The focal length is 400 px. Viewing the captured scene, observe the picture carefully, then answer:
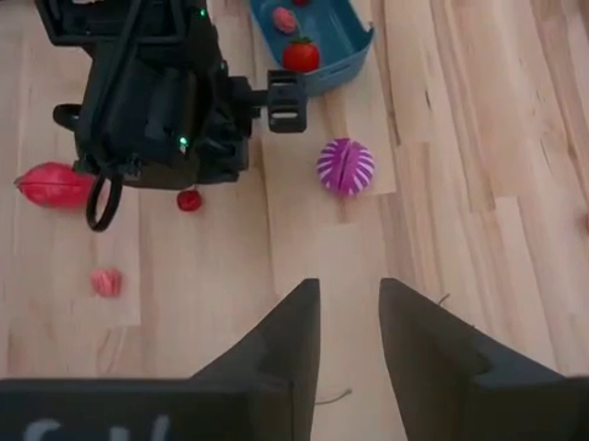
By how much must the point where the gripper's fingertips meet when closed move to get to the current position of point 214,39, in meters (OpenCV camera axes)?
(-0.071, -0.142, 0.163)

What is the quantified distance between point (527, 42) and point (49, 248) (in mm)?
570

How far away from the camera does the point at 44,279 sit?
1.402 feet

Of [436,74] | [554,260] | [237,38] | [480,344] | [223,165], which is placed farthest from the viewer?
[237,38]

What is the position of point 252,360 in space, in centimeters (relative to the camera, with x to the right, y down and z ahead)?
(-0.6, 2.2, 6.2)

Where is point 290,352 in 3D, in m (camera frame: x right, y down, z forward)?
(-0.001, 0.021, 0.064)

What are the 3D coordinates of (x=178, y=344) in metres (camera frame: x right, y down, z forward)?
(-0.114, 0.123, 0.397)

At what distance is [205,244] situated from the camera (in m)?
0.42

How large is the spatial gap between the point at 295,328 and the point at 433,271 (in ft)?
1.13

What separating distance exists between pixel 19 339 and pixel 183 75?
0.35m

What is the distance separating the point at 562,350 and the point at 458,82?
29.4 centimetres

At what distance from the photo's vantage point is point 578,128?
0.40m

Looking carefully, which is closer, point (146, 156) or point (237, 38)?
point (146, 156)

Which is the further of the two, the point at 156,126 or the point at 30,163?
the point at 30,163

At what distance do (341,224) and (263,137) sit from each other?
0.13 m

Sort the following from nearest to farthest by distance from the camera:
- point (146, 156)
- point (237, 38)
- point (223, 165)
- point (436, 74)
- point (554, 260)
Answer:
point (146, 156) < point (223, 165) < point (554, 260) < point (436, 74) < point (237, 38)

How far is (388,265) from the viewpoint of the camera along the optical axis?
0.39 metres

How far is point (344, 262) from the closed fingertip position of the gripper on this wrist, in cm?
29.2

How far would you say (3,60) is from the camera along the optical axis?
19.53 inches

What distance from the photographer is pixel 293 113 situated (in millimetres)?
334

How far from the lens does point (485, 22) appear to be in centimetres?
43.8

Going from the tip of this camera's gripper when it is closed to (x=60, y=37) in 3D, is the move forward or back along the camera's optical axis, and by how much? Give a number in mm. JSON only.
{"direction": "forward", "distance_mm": 107}

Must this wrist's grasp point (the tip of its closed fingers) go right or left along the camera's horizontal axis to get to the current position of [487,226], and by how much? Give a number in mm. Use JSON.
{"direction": "right", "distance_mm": 179}

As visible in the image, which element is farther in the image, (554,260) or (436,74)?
(436,74)

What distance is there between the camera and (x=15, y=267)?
0.43 metres

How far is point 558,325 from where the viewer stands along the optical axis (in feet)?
1.19

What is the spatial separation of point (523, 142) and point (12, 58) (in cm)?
60.0
